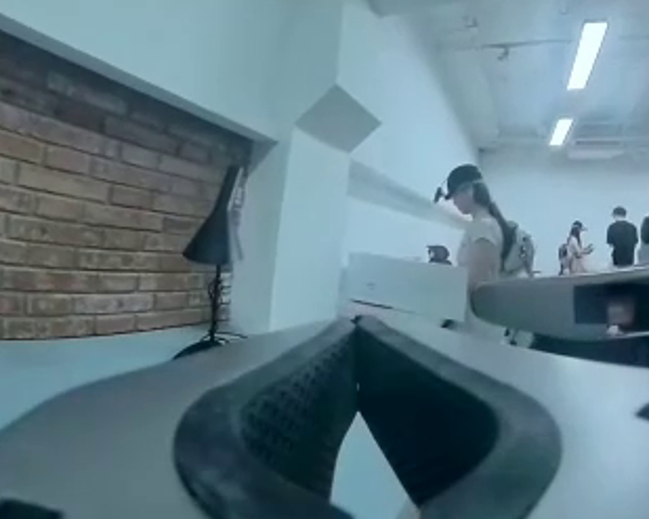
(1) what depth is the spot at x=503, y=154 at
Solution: 4.64 m
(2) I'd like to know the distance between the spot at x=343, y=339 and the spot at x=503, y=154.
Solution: 5.70 m
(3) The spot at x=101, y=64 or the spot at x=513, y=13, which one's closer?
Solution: the spot at x=101, y=64
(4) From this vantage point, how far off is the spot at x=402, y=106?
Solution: 2.01 m
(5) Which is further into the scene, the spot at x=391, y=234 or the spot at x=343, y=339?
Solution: the spot at x=391, y=234
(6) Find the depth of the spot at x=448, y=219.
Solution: 3.85 m
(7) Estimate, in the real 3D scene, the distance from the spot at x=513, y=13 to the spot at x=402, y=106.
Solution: 1.41 m
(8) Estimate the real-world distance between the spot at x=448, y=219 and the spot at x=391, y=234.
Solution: 1.75 m
